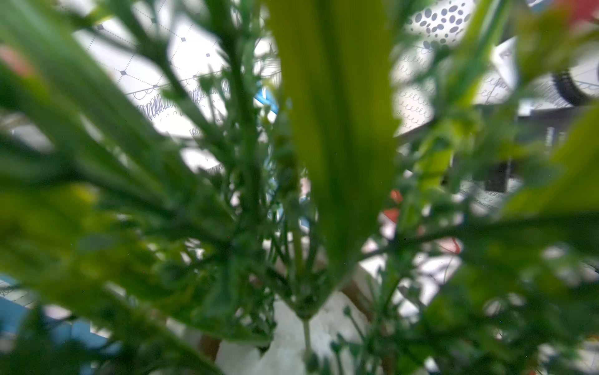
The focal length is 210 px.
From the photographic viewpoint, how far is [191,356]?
2.97 inches

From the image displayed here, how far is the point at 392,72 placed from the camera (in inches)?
1.99

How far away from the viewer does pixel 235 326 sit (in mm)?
81

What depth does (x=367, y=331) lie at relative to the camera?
73mm

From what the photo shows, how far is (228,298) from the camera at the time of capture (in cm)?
7.9

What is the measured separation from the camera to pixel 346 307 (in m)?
0.136

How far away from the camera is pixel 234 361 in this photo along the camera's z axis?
127 mm

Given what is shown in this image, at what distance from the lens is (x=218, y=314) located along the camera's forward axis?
78mm

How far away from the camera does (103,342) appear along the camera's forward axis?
0.220ft
